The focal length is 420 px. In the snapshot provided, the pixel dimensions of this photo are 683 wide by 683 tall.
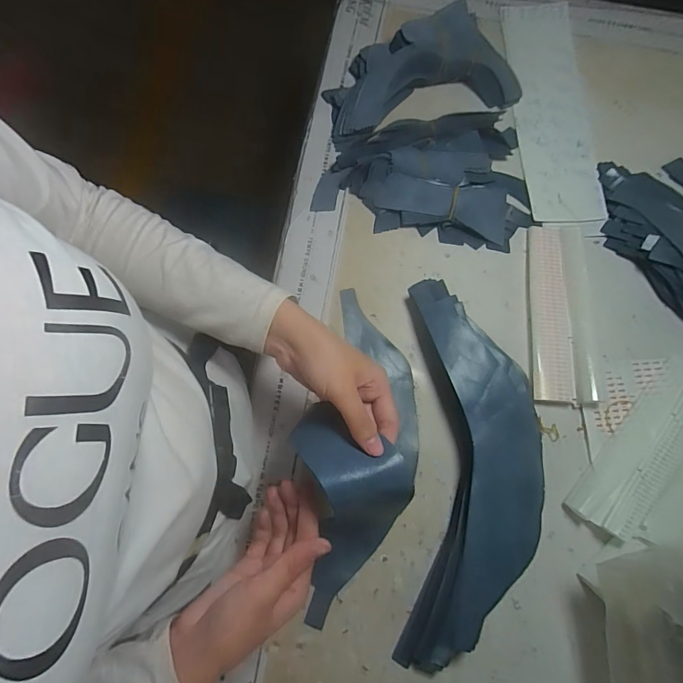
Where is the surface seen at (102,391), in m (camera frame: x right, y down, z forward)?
(-0.103, 0.022, 0.181)

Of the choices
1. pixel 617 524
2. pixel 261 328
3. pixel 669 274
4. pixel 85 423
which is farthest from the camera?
pixel 669 274

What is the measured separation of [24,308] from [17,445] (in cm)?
5.1

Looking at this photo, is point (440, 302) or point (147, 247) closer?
point (147, 247)

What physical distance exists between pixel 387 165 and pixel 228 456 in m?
0.356

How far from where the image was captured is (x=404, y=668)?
1.319ft

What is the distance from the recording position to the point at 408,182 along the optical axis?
0.481 m

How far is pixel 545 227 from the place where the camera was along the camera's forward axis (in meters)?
0.496

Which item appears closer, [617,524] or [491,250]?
[617,524]

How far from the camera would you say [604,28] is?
57.2cm

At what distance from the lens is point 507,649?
0.409m

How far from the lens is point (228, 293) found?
0.320 m

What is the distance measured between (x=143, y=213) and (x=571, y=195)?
1.573 feet

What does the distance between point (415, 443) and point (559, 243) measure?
0.930ft

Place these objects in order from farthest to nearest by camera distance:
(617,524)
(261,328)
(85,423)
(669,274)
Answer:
(669,274), (617,524), (261,328), (85,423)

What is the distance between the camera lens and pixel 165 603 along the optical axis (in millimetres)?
349

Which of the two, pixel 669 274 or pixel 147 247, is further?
pixel 669 274

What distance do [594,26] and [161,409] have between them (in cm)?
72.4

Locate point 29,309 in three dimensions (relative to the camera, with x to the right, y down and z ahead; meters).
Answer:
(-0.120, -0.012, 0.161)

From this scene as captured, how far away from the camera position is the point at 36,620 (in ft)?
0.500

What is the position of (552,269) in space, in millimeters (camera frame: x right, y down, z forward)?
(242, -82, 482)

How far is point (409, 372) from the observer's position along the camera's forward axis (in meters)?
0.466

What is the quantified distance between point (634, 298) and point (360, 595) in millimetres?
449
